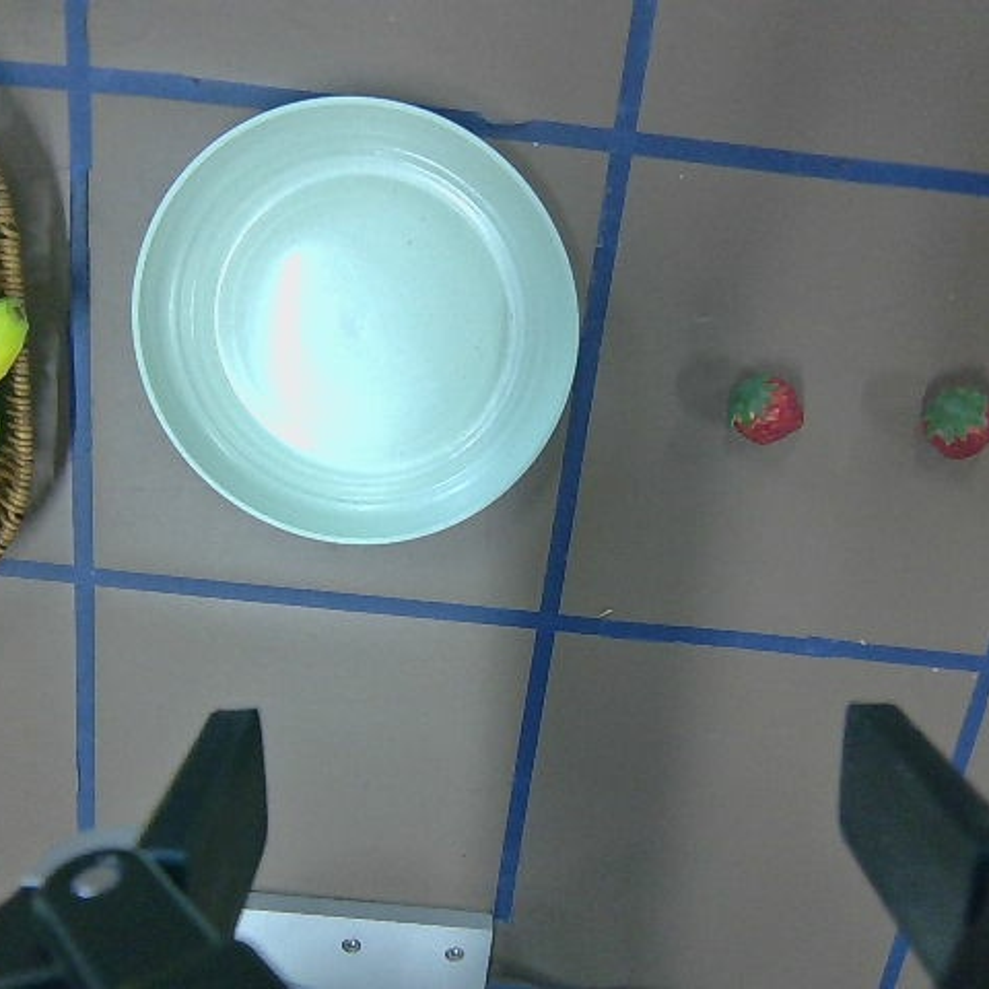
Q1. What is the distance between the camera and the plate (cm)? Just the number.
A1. 44.2

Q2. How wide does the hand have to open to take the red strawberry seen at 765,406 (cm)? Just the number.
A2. 3.2

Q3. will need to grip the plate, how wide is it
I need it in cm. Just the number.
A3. 19.6

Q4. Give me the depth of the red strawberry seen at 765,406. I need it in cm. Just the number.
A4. 43.7

